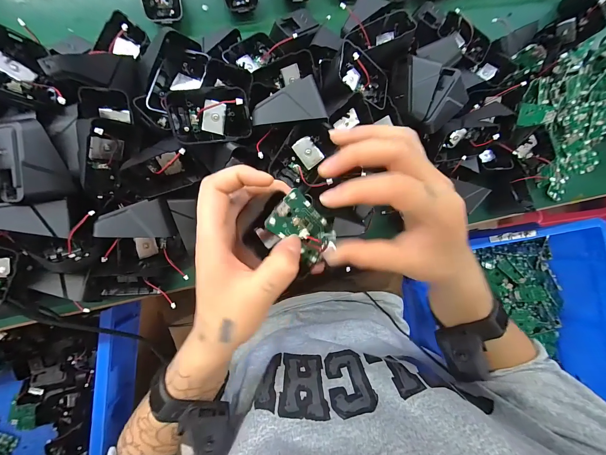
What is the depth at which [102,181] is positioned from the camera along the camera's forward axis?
261mm

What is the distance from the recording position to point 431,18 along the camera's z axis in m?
0.344

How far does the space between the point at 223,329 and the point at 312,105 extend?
0.194 meters

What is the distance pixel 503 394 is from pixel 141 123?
0.425m

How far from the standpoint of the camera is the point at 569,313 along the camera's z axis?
2.053ft

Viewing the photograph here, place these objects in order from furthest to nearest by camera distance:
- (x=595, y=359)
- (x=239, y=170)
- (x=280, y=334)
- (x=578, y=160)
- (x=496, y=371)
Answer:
(x=595, y=359), (x=578, y=160), (x=280, y=334), (x=496, y=371), (x=239, y=170)

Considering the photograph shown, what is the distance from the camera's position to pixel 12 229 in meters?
0.224

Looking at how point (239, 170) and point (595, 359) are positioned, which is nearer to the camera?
point (239, 170)

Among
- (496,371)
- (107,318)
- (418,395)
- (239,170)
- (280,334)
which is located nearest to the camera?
(239,170)

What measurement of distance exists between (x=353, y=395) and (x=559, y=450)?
0.145 m

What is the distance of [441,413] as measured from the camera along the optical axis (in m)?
0.209

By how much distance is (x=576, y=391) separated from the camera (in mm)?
244

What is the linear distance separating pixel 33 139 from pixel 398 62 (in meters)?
0.356

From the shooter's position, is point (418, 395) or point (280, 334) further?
point (280, 334)

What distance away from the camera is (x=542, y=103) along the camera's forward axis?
14.53 inches

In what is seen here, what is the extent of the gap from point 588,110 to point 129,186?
0.606 metres

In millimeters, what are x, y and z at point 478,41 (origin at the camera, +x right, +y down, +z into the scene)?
(223, -236, 347)

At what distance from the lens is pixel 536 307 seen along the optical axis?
2.055ft

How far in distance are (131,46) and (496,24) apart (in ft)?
1.548

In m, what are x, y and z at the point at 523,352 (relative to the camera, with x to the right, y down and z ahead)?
(0.230, 0.130, 0.286)

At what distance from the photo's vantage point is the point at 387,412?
22.3cm

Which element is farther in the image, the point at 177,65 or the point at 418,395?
the point at 177,65

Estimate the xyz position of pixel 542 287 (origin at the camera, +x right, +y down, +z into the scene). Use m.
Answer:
(0.547, 0.136, 0.624)
